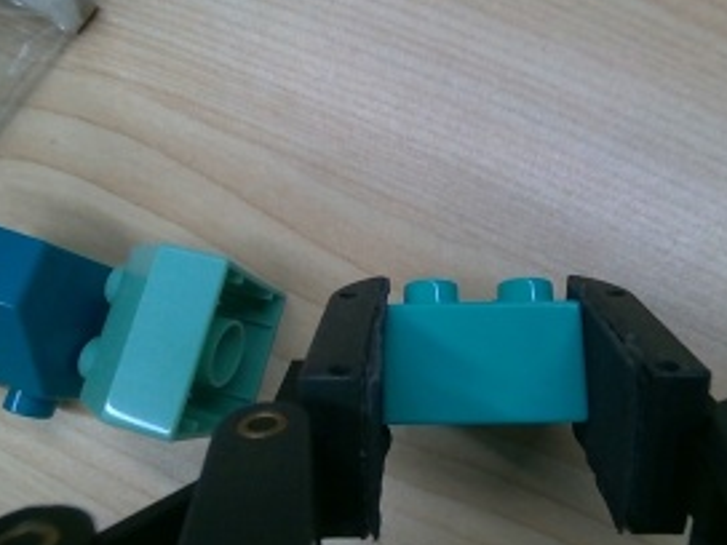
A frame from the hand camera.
Between the spot at (551, 311) and the spot at (110, 356), which is nearer the lens? Use a full sentence.
Weighing the spot at (110, 356) against the spot at (551, 311) for camera distance, the nearer is the spot at (551, 311).
Checking: how far is the spot at (70, 287) from the spot at (52, 327) in m? Use a full sentence.
The straight-line distance between the spot at (70, 287) and the spot at (52, 327) is 0.008m.
Am I right that the spot at (52, 327) is closer to the camera than the spot at (306, 129), or not? (yes/no)
Yes
Find the depth of the spot at (487, 116). (Unit: m) Use a full sentence.
Looking through the camera, the spot at (487, 116) is about 0.131m away.
